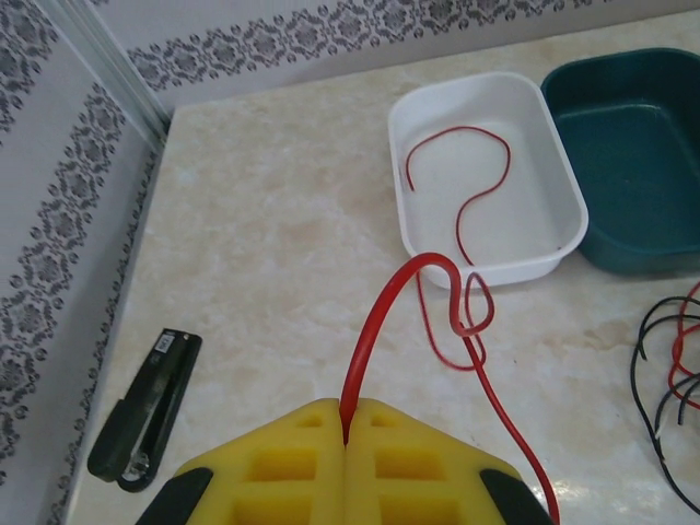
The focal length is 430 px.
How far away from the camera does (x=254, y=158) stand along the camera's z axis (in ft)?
1.927

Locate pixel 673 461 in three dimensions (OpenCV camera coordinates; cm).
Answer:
(25.8, 15.2, 33.2)

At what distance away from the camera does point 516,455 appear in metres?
0.355

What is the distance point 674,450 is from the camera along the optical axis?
13.19 inches

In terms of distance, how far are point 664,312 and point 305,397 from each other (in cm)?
34.0

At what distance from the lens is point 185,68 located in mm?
618

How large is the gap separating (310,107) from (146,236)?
28.7 cm

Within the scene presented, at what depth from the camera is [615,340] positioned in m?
0.383

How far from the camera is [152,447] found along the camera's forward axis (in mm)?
411

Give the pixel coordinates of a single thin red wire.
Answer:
(374, 319)

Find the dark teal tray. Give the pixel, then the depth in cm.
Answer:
[634, 164], 45.9 cm

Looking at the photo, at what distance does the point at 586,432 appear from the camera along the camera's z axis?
353mm

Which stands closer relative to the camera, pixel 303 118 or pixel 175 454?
pixel 175 454

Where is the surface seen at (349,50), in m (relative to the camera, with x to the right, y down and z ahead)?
(0.009, -0.302, 0.601)

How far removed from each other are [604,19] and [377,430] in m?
0.693

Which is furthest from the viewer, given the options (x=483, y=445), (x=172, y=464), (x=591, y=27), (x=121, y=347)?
(x=591, y=27)

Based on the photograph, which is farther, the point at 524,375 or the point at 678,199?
the point at 678,199

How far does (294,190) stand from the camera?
1.788 ft

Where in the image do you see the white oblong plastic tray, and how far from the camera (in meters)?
(536, 209), 0.455 meters

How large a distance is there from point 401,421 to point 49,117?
1.921 ft
